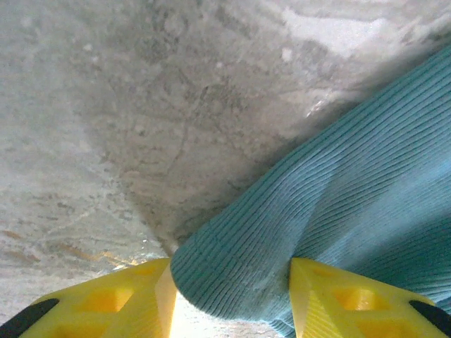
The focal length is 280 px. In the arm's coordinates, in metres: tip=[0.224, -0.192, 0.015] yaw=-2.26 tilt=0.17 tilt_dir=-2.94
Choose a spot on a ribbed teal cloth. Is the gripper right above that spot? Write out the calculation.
Ribbed teal cloth: pixel (357, 201)
Where the gripper would land: (232, 273)
Offset right in the picture ≈ 0.038 m
Offset up in the picture ≈ 0.026 m
Picture right, in the arm's axes = (cos(yaw), sin(yaw)) = (cos(-2.26), sin(-2.26)) = (-0.636, -0.772)
Picture up, in the arm's axes = (-sin(yaw), cos(yaw)) = (0.772, -0.636)
Move = offset right × picture right + offset up × picture up = 0.038 × (-0.636, -0.772) + 0.026 × (0.772, -0.636) = (-0.004, -0.046) m
Target = tip + move = (0.224, -0.192) + (-0.004, -0.046) = (0.220, -0.238) m
Length of the move = √((-0.004)² + (-0.046)²) = 0.046 m
Lined up (within 0.02 m)? 0.046 ≥ 0.02, so no
